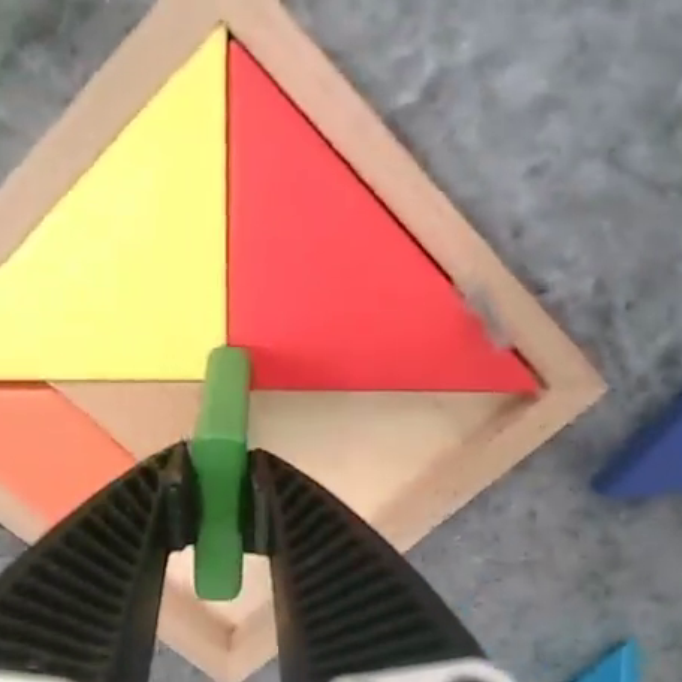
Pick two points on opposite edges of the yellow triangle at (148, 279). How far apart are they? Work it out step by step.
Actual span ≈ 4.5 cm
Endpoints: (61, 200), (220, 344)
Apparent span = sqrt((220 - 61)^2 + (344 - 200)^2) = 215 px
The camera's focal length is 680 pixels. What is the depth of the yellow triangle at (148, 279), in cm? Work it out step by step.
Distance from the camera = focal length * actual span / apparent span = 680 * 4.5 / 215 = 14.2 cm
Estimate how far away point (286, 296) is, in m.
0.148
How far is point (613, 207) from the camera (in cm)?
15.0
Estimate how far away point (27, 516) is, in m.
0.168
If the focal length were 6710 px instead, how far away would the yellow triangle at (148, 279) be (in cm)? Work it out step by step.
Distance from the camera = focal length * actual span / apparent span = 6710 * 4.5 / 215 = 140.4 cm
